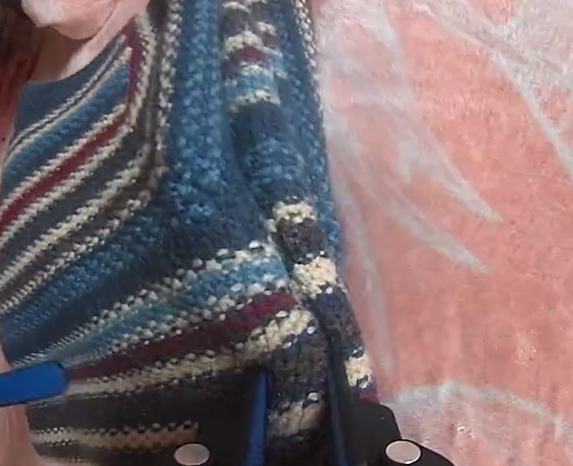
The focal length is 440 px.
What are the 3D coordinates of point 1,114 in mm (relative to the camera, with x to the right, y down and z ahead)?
(-676, -290, 853)

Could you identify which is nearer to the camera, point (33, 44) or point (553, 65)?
point (553, 65)

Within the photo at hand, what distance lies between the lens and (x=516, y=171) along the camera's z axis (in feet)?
0.366

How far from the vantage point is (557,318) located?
0.095 m

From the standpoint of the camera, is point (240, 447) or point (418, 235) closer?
point (240, 447)

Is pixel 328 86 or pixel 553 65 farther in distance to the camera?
pixel 328 86

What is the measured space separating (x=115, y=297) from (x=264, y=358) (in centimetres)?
6.3

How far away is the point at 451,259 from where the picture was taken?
0.394 feet

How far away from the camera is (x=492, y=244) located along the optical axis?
0.369 ft

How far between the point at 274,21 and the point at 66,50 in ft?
1.838

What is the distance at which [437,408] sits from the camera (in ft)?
0.365

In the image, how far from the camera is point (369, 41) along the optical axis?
16.1cm

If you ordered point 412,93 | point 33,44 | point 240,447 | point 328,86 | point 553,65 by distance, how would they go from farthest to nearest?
point 33,44, point 328,86, point 412,93, point 553,65, point 240,447

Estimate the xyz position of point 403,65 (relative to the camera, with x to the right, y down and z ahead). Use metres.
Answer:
(0.042, -0.061, 0.147)

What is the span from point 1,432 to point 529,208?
0.633m

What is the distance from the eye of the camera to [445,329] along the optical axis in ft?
0.382

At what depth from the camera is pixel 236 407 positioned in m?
0.094

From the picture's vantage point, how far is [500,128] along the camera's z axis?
11.7cm

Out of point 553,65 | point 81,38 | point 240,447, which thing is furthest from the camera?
point 81,38

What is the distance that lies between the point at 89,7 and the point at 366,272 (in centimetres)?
49.9

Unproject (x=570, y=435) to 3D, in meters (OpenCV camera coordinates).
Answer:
(0.071, 0.050, 0.084)

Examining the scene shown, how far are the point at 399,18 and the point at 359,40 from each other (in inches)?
0.76

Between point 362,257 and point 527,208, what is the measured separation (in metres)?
0.056
